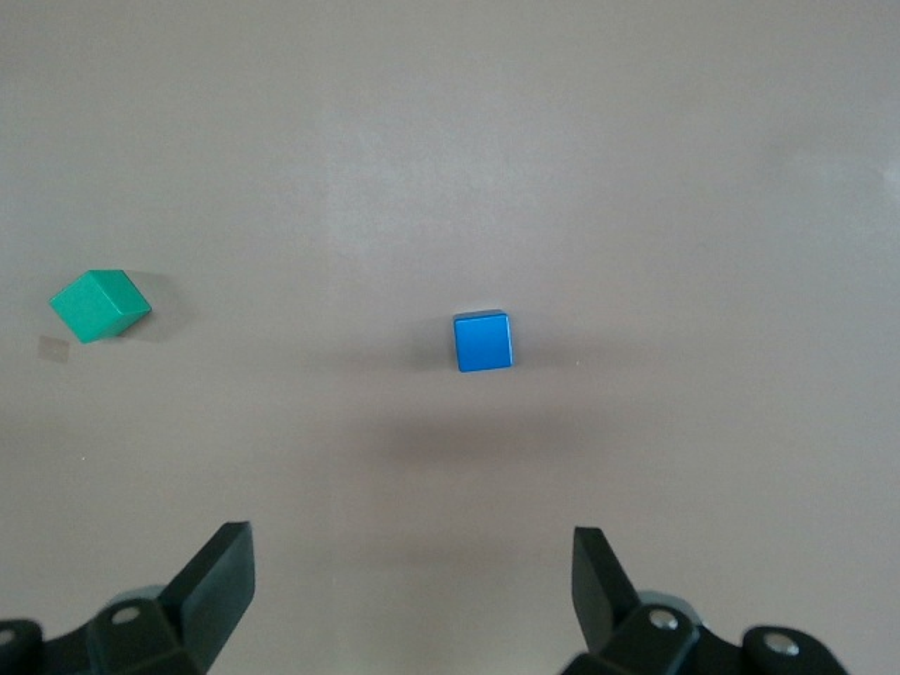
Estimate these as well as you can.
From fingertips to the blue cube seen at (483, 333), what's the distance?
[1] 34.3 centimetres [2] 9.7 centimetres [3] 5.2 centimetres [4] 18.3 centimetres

[1]

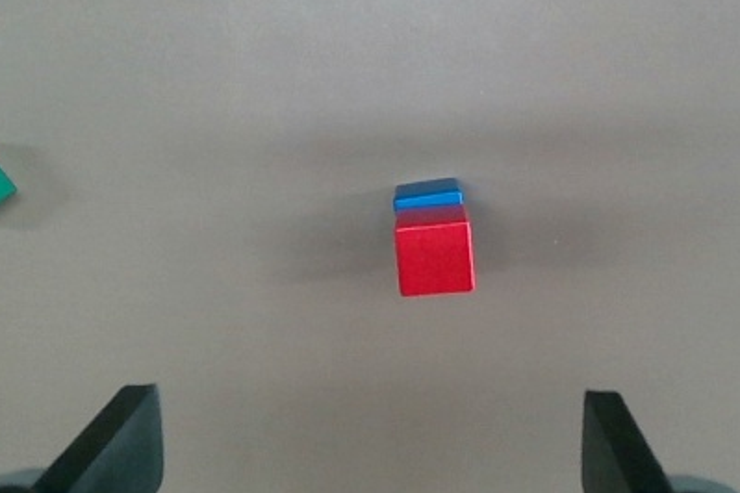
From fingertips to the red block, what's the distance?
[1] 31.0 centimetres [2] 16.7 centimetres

[1]

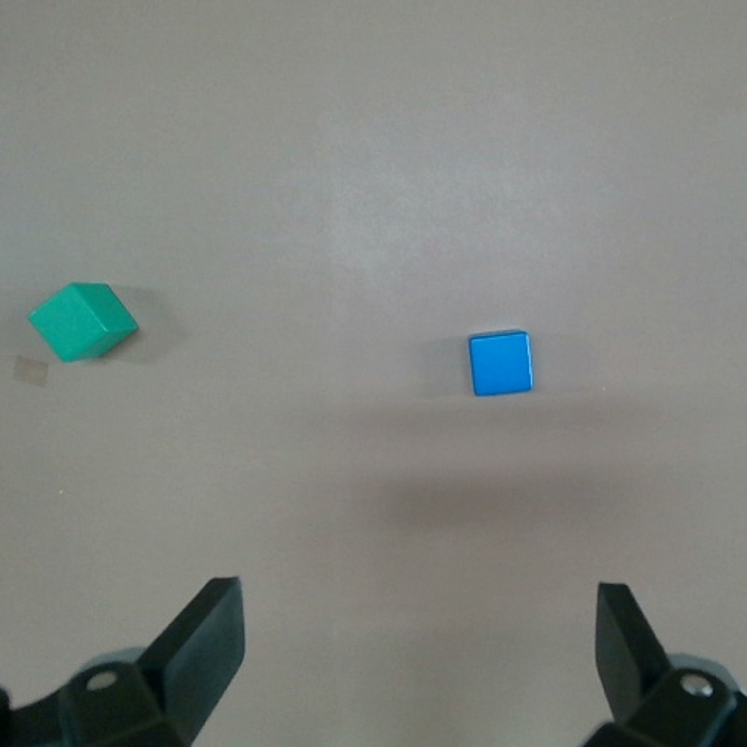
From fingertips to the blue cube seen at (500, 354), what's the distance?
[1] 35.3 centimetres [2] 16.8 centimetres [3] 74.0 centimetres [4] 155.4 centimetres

[1]

